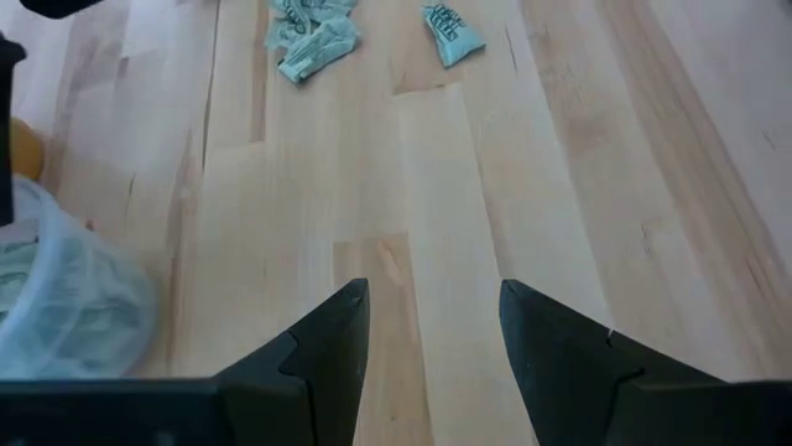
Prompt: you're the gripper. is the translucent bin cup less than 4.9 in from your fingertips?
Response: no

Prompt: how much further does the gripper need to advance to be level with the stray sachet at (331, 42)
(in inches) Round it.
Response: Roughly 8 in ahead of the tips.

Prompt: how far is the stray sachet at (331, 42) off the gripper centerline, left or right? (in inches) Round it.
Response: It comes to 2 in left.

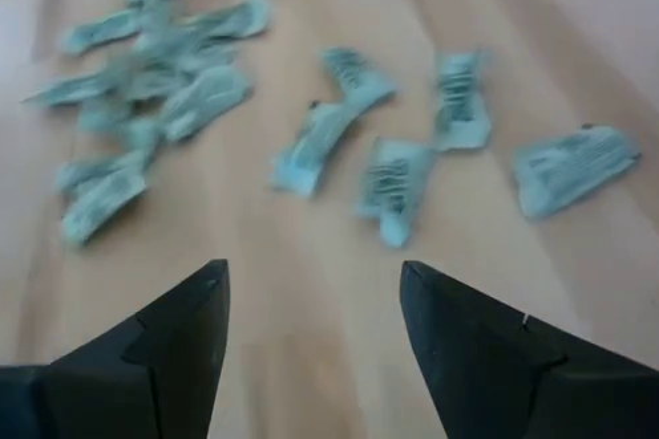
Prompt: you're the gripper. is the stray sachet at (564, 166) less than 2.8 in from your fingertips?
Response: no

